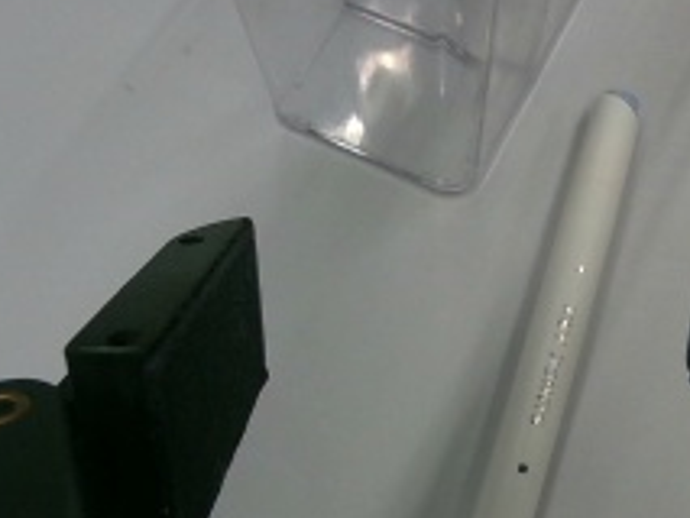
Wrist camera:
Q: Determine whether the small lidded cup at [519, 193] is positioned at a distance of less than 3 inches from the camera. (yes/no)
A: Not in view
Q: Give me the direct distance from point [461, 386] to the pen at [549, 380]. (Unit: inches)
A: Approx. 1 inch
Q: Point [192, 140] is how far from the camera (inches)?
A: Approx. 8 inches
